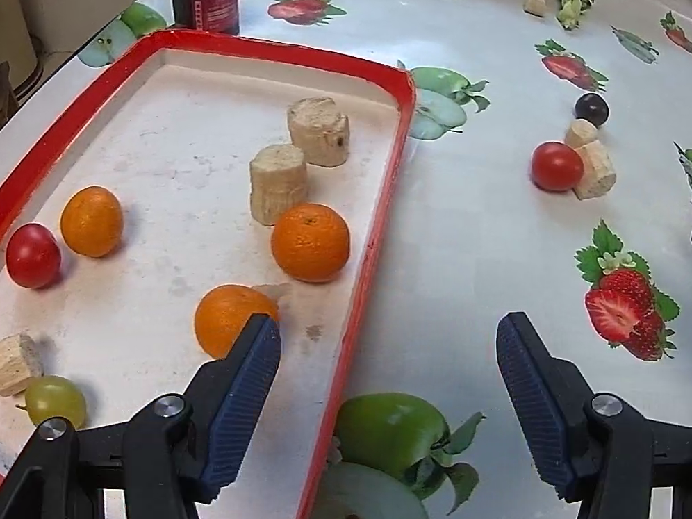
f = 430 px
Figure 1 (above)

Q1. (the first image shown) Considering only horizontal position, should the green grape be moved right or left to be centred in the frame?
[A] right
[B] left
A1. A

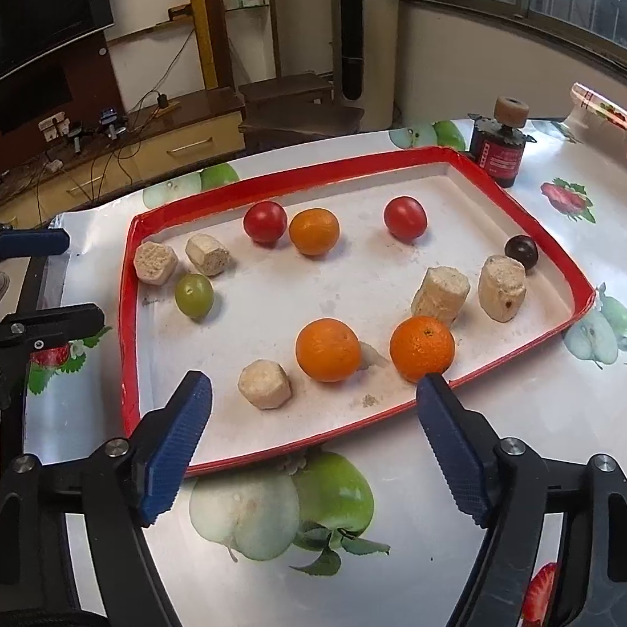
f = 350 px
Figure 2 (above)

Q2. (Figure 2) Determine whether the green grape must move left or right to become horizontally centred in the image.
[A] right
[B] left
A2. A

